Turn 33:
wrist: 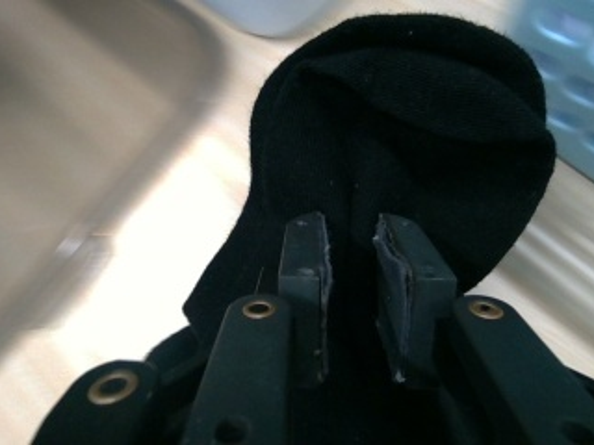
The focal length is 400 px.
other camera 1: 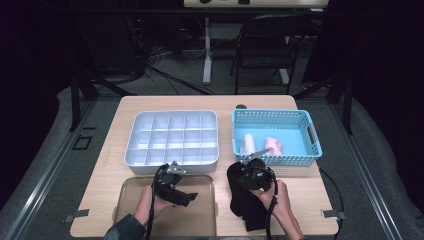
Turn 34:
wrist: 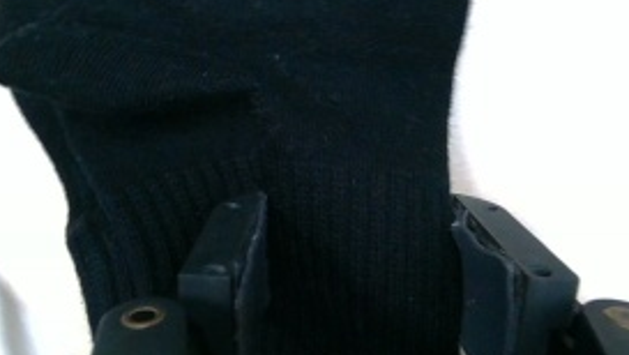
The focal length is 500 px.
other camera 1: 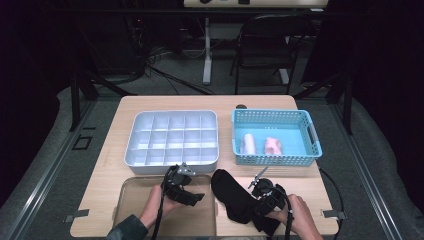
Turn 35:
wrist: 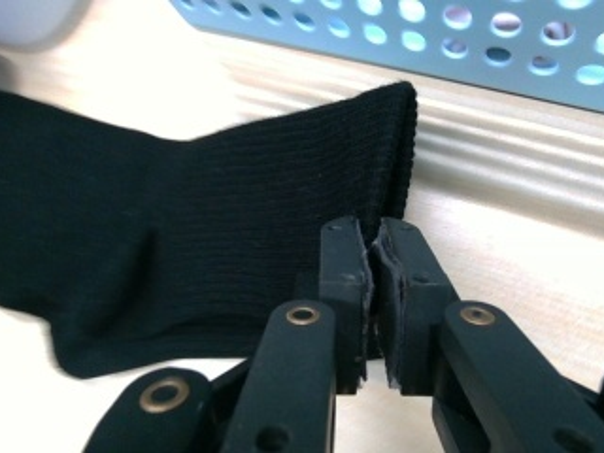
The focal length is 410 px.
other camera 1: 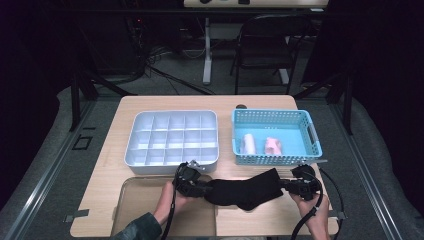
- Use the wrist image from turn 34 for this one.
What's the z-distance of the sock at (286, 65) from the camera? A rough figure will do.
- Approx. 97 mm
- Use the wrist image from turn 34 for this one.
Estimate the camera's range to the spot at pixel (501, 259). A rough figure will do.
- Approx. 75 mm
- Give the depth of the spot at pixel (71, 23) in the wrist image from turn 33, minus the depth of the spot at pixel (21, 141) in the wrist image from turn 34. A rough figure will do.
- 74 mm
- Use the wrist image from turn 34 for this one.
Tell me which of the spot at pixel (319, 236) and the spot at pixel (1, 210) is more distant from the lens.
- The spot at pixel (1, 210)
